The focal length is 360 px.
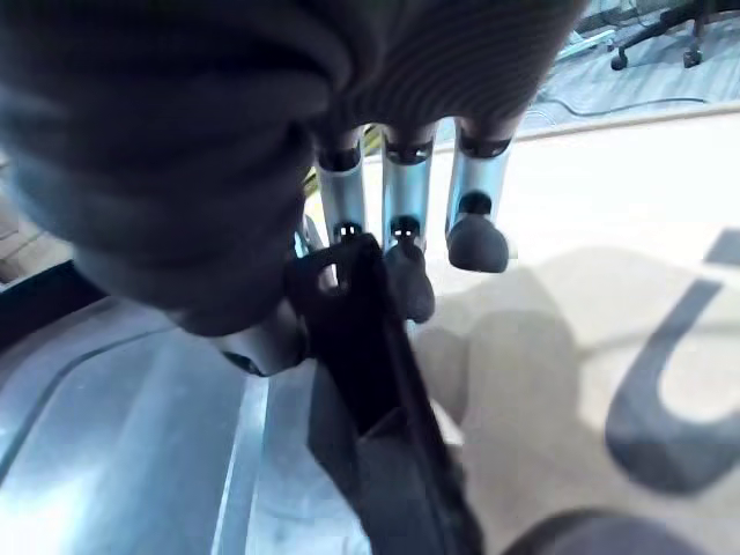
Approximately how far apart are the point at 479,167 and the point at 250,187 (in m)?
0.072

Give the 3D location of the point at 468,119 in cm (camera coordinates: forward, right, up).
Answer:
(8.5, 2.7, 4.1)

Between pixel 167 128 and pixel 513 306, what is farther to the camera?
pixel 513 306

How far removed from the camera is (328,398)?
9.4 cm

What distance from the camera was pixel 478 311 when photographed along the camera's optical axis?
0.452 feet

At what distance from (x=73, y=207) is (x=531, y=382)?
0.381 feet

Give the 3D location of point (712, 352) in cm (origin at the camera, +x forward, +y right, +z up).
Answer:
(9.0, 8.9, -1.4)

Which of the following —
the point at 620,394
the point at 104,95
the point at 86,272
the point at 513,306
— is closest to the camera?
the point at 104,95

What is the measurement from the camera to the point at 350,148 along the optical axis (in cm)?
10.2

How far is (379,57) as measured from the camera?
0.062 metres

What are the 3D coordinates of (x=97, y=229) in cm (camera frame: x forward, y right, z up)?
(6.1, -4.2, 1.1)

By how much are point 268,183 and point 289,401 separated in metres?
0.085

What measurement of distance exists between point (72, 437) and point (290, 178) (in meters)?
0.211

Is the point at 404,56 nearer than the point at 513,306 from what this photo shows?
Yes

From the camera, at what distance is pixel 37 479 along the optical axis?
182mm

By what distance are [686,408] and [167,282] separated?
0.116 meters

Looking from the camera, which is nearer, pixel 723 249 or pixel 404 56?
pixel 404 56

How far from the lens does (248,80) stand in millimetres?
52

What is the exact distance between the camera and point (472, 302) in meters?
0.142

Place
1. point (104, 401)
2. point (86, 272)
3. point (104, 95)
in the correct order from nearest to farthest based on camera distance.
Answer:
point (104, 95) < point (86, 272) < point (104, 401)

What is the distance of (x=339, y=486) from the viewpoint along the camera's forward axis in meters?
0.089

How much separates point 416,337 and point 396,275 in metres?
0.051

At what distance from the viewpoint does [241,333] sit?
0.086m
